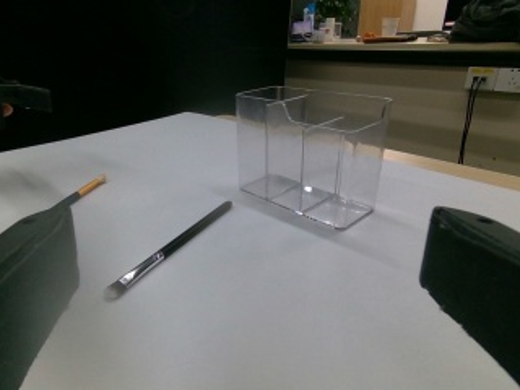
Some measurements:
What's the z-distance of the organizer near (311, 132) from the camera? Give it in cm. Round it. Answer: 28 cm.
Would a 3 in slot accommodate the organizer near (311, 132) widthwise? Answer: Nope.
